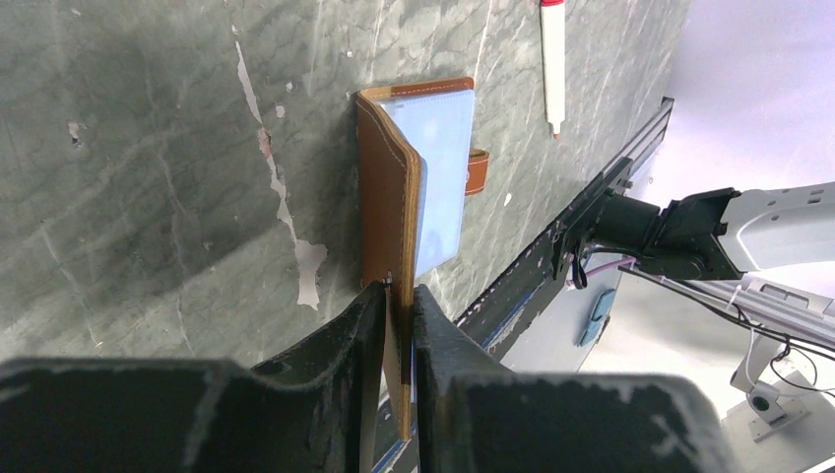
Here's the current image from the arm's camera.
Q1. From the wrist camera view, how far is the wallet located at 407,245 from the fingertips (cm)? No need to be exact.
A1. Around 3 centimetres to the wallet located at 407,245.

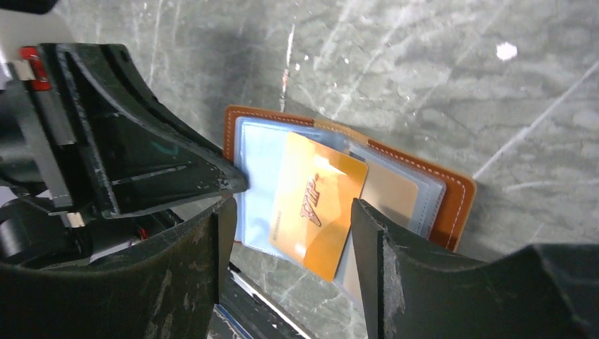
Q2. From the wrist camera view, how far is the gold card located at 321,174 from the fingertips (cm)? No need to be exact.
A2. Around 4 centimetres to the gold card located at 321,174.

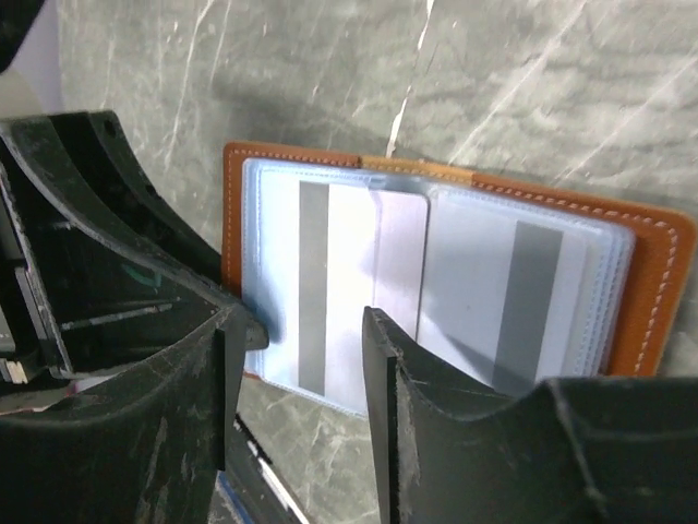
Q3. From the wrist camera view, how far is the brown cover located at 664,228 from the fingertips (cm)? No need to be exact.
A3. Around 10 centimetres to the brown cover located at 664,228.

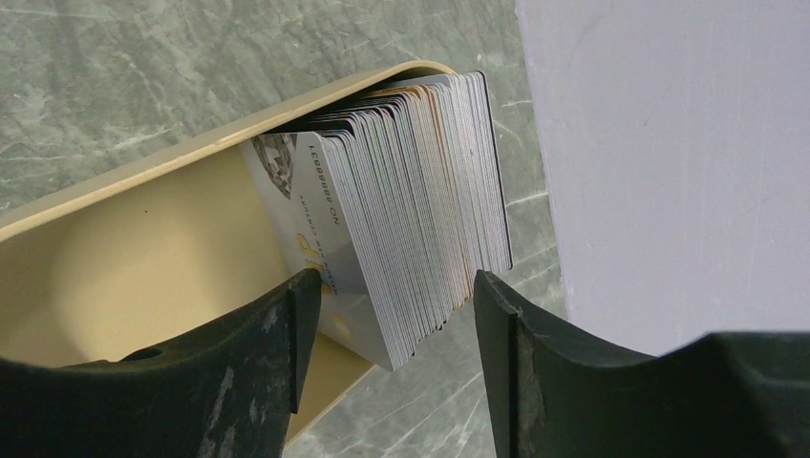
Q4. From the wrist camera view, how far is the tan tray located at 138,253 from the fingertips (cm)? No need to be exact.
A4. Around 9 centimetres to the tan tray located at 138,253.

